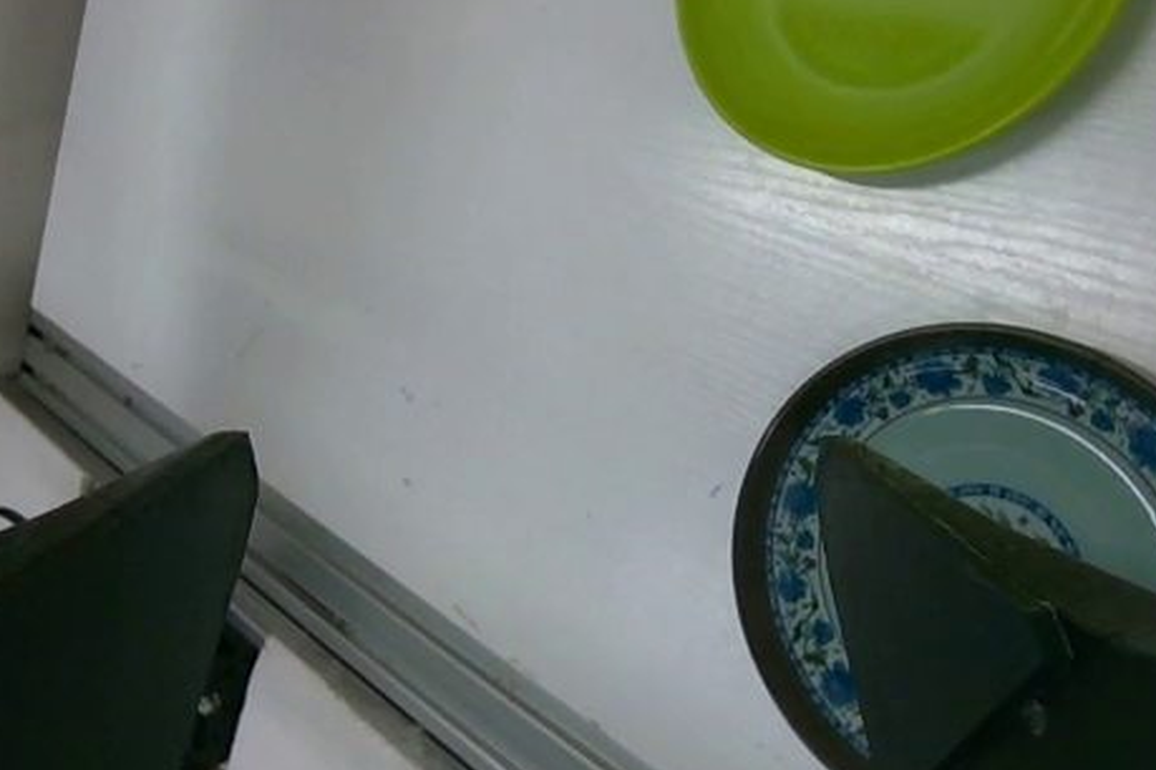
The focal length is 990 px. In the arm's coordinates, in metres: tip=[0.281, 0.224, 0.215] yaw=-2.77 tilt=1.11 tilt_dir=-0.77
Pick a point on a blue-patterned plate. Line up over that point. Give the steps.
Blue-patterned plate: pixel (1041, 431)
Going straight down, the gripper lands at: (961, 435)
Offset right in the image ≈ 0.023 m
Offset up in the image ≈ 0.002 m
Image right, in the arm's axes = (cos(yaw), sin(yaw)) = (cos(-2.77), sin(-2.77)) = (-0.932, -0.363)
Image up, in the arm's axes = (-sin(yaw), cos(yaw)) = (0.363, -0.932)
Move = offset right × image right + offset up × image up = 0.023 × (-0.932, -0.363) + 0.002 × (0.363, -0.932) = (-0.021, -0.010) m
New position = tip + move = (0.281, 0.224) + (-0.021, -0.010) = (0.260, 0.214) m
Distance to move = √((-0.021)² + (-0.010)²) = 0.023 m
Lined up to begin with (within 0.02 m)? 0.023 ≥ 0.02, so no
